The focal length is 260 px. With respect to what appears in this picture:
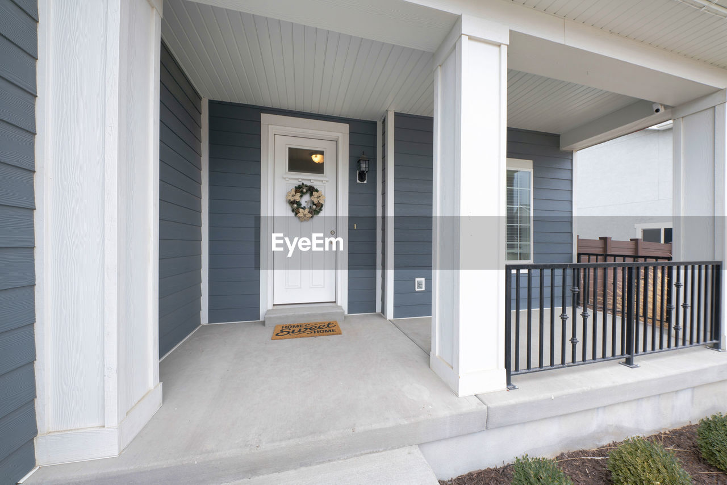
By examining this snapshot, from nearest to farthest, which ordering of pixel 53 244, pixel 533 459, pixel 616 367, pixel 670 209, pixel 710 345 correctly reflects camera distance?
pixel 53 244 < pixel 533 459 < pixel 616 367 < pixel 710 345 < pixel 670 209

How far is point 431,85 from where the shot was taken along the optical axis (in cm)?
258

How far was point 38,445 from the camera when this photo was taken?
106 cm

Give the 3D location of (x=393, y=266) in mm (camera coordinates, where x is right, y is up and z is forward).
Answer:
(366, -291, 3162)

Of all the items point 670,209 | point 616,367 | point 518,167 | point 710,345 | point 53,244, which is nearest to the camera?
point 53,244

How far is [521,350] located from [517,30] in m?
2.31

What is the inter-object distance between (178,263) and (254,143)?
1523 mm

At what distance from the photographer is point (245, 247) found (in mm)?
2959

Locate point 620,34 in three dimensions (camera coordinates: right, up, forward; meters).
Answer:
(1.80, 1.45, 1.83)

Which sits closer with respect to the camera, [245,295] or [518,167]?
[245,295]

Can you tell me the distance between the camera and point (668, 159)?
21.2 feet

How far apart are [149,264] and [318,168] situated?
2181 millimetres

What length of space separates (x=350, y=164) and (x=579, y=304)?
374 cm

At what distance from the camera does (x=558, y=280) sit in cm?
381

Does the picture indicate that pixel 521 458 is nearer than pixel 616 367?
Yes

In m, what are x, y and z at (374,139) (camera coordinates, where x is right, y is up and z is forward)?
(0.13, 1.30, 3.34)

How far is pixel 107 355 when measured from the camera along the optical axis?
1120 millimetres

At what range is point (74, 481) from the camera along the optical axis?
996mm

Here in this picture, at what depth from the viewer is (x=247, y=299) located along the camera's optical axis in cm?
297

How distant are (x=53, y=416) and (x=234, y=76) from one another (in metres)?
2.65

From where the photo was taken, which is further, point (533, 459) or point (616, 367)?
point (616, 367)

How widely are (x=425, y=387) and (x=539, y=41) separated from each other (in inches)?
91.3

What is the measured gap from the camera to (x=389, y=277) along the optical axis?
3.13m
